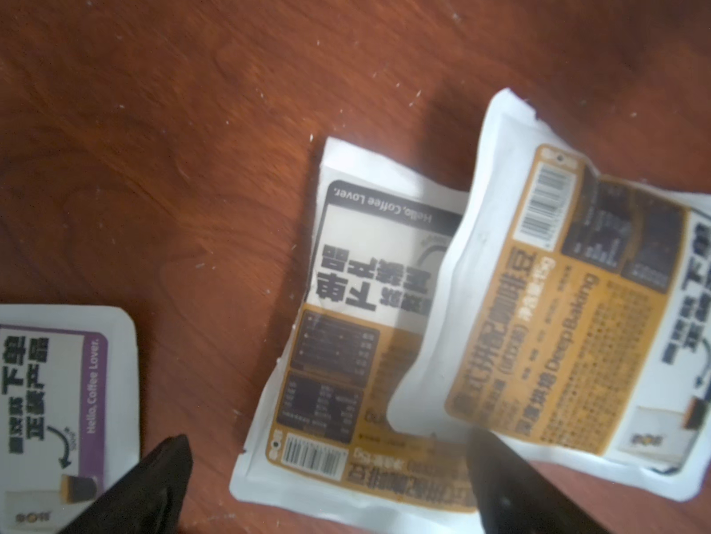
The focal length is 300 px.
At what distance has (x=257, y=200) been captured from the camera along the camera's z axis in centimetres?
11.3

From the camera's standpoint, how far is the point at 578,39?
113 mm

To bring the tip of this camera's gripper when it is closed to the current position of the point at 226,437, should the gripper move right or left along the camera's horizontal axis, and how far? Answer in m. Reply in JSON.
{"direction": "left", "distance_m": 0.045}

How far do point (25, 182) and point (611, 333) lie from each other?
21.8 centimetres

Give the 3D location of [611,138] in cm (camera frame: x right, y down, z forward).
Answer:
(9.0, -4.2, 11.5)

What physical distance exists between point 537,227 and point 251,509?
0.474 feet

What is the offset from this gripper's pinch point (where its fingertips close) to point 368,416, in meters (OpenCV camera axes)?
(0.012, -0.003, 0.012)

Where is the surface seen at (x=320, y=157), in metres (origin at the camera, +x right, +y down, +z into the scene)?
(-0.014, -0.038, 0.112)

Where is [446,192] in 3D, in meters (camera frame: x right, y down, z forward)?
(0.032, -0.025, 0.110)

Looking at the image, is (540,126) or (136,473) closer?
(136,473)

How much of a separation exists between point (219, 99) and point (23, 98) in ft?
0.260

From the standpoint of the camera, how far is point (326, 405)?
0.105 m

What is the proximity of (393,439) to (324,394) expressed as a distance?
0.029 m

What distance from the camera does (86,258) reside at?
4.40 inches

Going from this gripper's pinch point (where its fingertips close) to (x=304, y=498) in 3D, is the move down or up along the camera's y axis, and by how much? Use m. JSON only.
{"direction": "down", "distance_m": 0.027}

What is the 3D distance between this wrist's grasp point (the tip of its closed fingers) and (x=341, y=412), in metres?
0.012

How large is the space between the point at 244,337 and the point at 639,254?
13.4 centimetres

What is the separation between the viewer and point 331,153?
0.110 m

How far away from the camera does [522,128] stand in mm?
97

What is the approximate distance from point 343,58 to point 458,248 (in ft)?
0.253

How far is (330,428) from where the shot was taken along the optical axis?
10.5cm

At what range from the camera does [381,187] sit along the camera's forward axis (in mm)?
109

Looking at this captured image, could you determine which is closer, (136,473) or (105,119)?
(136,473)

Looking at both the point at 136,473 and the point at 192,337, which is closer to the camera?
the point at 136,473

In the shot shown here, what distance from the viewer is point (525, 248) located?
0.094 m
